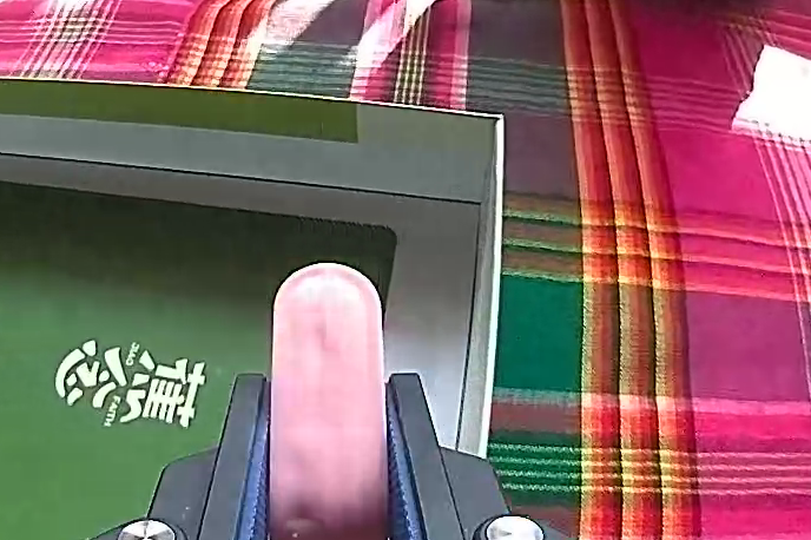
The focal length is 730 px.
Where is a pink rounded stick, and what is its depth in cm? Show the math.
Position in the image: (325, 321)
Opposite edges: (270, 410), (384, 410)
Size in pixels = 384 - 270 = 114 px
Physical size ≈ 1.8 cm
Distance from the camera = focal length × physical size / size in pixels = 730 × 1.8 / 114 = 11.5 cm
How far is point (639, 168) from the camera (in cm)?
21.6
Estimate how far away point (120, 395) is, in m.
0.177
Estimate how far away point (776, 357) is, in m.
0.171
